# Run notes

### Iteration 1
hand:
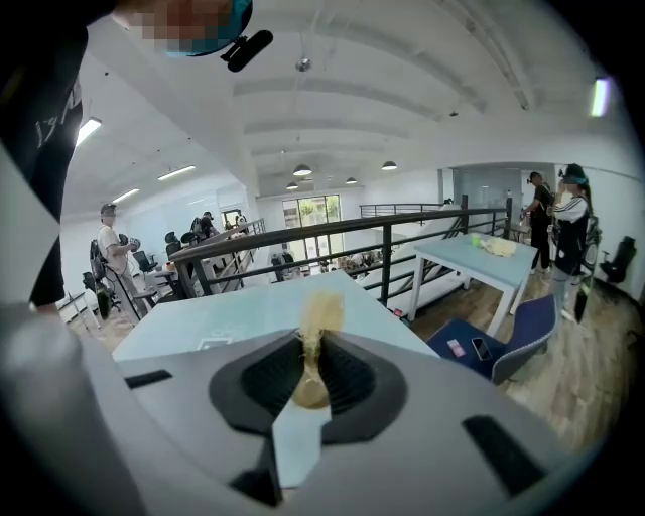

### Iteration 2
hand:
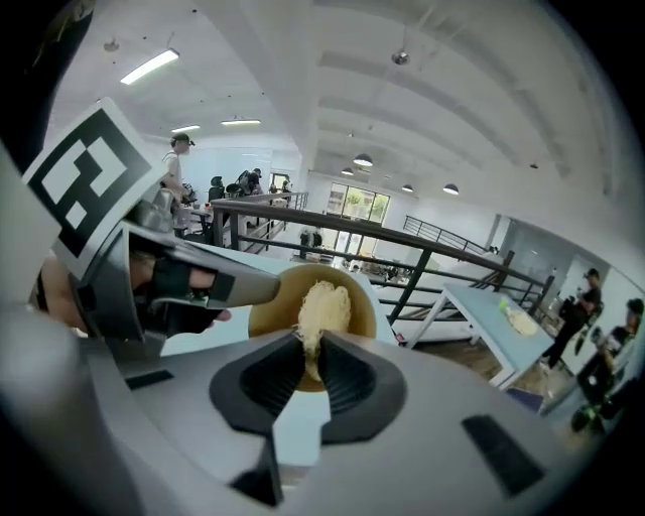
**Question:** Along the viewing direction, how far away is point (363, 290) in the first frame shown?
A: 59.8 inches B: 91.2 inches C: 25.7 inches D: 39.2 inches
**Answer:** C

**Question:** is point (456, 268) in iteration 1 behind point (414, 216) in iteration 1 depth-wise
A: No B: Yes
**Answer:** A

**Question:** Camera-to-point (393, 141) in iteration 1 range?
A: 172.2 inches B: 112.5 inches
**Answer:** A

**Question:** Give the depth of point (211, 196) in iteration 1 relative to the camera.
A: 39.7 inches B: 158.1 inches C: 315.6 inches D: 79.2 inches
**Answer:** B

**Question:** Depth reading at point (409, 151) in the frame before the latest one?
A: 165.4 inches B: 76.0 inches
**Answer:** A

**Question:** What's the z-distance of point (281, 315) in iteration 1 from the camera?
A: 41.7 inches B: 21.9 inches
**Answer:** B

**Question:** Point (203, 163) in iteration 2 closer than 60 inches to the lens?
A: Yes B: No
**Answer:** B

